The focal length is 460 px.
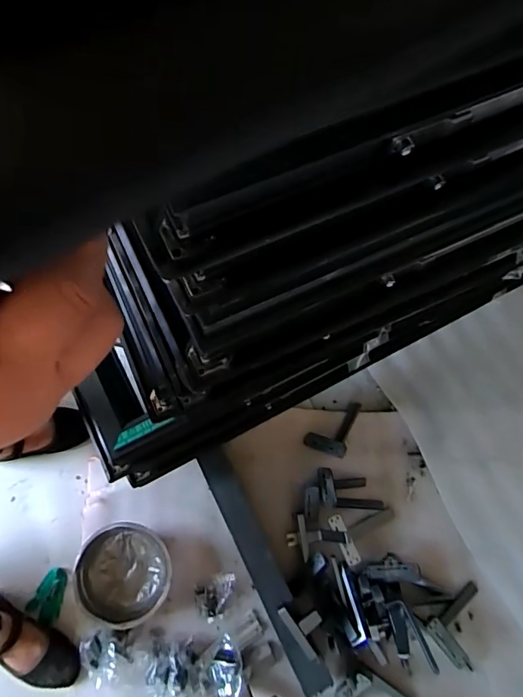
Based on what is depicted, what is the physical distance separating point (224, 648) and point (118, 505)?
1.142 feet

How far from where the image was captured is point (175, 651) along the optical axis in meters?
0.88

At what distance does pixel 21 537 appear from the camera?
95.3 cm

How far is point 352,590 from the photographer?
90.2cm

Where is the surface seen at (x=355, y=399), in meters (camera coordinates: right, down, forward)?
(0.221, 0.120, 1.080)

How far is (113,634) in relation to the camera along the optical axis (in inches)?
34.10

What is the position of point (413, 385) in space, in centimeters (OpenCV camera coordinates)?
(34.9, 8.6, 105.3)

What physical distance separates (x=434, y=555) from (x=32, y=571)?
834 mm

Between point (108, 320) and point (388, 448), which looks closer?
point (108, 320)

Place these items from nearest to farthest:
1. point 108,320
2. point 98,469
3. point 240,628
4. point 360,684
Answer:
point 108,320
point 360,684
point 240,628
point 98,469

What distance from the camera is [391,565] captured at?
2.925ft

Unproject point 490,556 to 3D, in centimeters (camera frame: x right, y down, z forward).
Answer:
(48.5, 44.0, 97.2)

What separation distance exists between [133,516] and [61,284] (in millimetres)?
906

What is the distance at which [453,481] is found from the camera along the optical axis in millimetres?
1009

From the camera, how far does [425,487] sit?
1024mm

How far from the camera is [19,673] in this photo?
0.86 metres

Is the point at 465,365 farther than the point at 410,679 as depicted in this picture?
Yes

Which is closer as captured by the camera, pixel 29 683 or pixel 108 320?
pixel 108 320

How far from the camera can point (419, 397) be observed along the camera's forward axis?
1.04m

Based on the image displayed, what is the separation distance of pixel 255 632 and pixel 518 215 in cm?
87.9

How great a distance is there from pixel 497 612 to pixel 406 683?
235mm

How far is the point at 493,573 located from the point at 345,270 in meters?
0.92

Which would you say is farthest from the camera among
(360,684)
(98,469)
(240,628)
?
(98,469)
